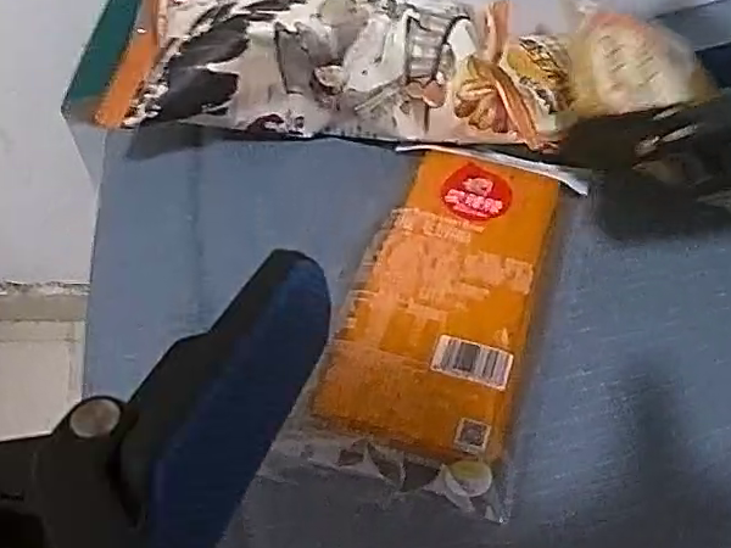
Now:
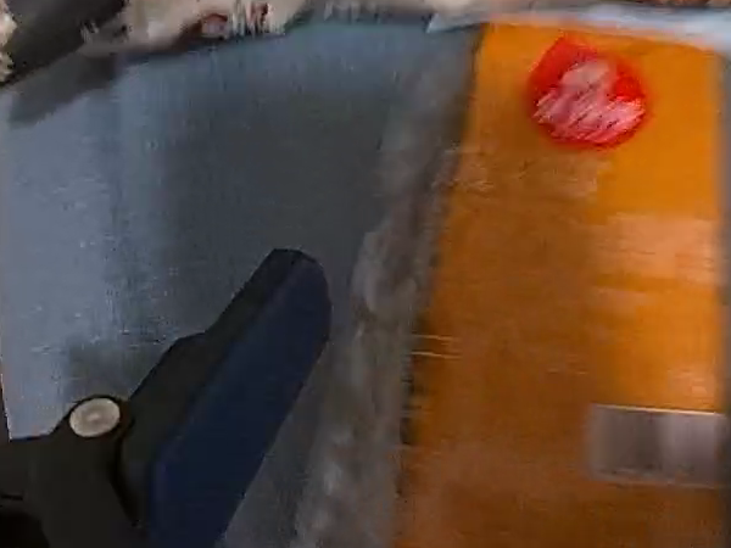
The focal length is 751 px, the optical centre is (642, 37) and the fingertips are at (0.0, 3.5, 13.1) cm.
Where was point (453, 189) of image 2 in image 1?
[392, 227]
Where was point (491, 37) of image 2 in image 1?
[430, 156]
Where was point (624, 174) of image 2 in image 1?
[488, 234]
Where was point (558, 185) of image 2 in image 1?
[450, 233]
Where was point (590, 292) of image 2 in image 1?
[455, 285]
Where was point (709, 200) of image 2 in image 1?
[533, 253]
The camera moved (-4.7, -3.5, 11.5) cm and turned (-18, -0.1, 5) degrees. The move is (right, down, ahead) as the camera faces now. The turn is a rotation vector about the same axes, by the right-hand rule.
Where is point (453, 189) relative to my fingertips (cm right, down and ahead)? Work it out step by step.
Same point in image 1: (392, 227)
Lens distortion: too large to triangulate
Depth: about 13.6 cm
Right of the camera: about -3.5 cm
Down from the camera: about 2.9 cm
Offset = (right, down, depth) - fingertips = (-3.5, 2.9, 13.6) - (0.0, 3.5, 13.1) = (-3.5, -0.6, 0.5) cm
Would closing now pinch that exact spot? maybe
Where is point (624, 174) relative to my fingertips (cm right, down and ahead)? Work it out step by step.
Same point in image 1: (488, 234)
Lens distortion: small
Without the rotation = (488, 234) rotated by (18, 0.1, -5) degrees = (502, 6)
Disparity in y = 6 - 174 = -168 px
Pixels from centre = 6 - 37 = -31 px
Depth = (focal length * move down - pixels from centre * move ahead) / disparity = (751 * (-3.5) - (-31) * 11.5) / (-168) = (-2628.5 - (-356.5)) / (-168) = -2272 / (-168) = 13.5 cm
Right of the camera = (x - centre x) * depth / focal length = (624 - 642) * 13.5 / 751 = -0.3 cm
Down from the camera = (y - centre y) * depth / focal length = (174 - 37) * 13.5 / 751 = 2.5 cm
Offset = (right, down, depth) - fingertips = (-0.3, 2.5, 13.5) - (0.0, 3.5, 13.1) = (-0.3, -1.0, 0.4) cm
Would closing now pinch that exact spot? maybe
